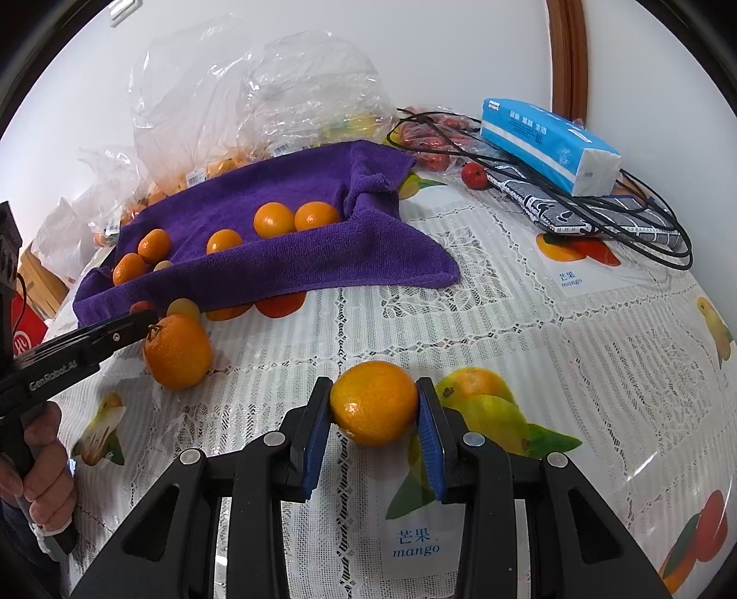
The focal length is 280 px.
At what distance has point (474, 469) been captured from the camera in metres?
0.065

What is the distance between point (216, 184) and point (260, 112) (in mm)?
110

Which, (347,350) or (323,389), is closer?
(323,389)

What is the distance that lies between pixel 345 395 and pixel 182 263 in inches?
6.04

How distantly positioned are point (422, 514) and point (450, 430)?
0.041 meters

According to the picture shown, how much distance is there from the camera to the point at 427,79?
0.356 m

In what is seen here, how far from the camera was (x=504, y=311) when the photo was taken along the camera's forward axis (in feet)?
0.482

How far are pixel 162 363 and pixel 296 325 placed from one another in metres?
0.081

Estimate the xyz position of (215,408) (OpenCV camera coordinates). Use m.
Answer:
(-0.085, 0.052, 0.131)

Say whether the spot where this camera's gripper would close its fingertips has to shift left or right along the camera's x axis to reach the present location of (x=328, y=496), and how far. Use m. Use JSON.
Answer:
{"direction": "left", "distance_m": 0.019}

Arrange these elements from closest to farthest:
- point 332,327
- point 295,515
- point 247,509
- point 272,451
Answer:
1. point 247,509
2. point 272,451
3. point 295,515
4. point 332,327

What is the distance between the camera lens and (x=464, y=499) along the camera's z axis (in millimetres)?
63

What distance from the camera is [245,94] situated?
0.248 m

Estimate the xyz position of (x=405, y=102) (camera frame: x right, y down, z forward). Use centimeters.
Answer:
(5.6, -36.6, 39.0)

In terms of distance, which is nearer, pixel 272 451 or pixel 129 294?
pixel 272 451

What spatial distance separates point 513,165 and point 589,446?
0.897 feet

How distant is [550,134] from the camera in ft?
0.616

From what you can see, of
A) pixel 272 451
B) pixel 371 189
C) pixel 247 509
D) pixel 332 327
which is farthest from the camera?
pixel 371 189

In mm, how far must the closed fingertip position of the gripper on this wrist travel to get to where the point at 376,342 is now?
28

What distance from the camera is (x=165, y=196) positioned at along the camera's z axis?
0.372 m

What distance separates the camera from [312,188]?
0.283 metres

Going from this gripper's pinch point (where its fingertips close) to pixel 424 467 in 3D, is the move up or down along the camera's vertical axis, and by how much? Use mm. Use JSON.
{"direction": "down", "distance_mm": 26}

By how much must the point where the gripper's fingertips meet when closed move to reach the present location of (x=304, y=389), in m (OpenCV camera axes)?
(-0.035, 0.001, 0.005)

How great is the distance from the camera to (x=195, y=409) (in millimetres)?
131

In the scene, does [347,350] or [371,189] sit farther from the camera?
[371,189]

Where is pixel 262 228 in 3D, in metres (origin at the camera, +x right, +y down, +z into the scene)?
(-0.085, -0.065, 0.200)

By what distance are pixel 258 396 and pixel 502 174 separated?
0.906 ft
